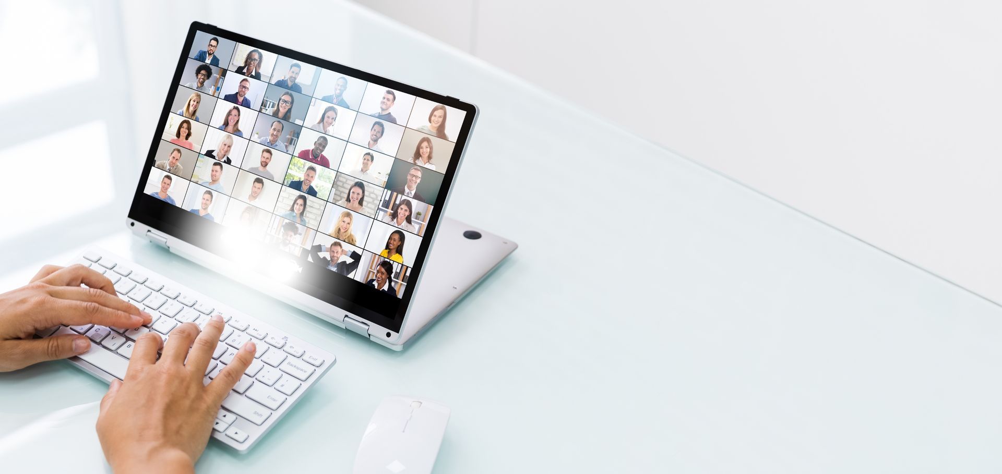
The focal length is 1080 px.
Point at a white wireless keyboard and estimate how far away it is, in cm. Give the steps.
Location: (183, 306)
Edge pixels: (73, 262), (301, 396)
Apparent size = √((301 − 73)² + (396 − 262)²) = 264 px
True size ≈ 24.0 cm
Depth = focal length × true size ÷ apparent size = 1080 × 24.0 ÷ 264 = 98.2 cm
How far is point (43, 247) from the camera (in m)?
1.10
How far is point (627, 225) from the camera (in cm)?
118.3
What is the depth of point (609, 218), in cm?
119.2
